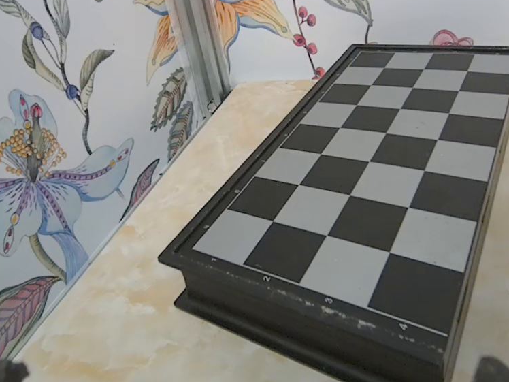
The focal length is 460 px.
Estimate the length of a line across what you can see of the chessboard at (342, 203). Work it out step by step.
Physical span: about 15.8 cm
Edge pixels: (230, 177), (484, 236)
Span in pixels = sqrt((484 - 230)^2 + (236 - 177)^2) = 261 px
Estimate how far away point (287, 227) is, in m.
0.270
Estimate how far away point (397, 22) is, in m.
0.493
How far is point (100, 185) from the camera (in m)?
0.431
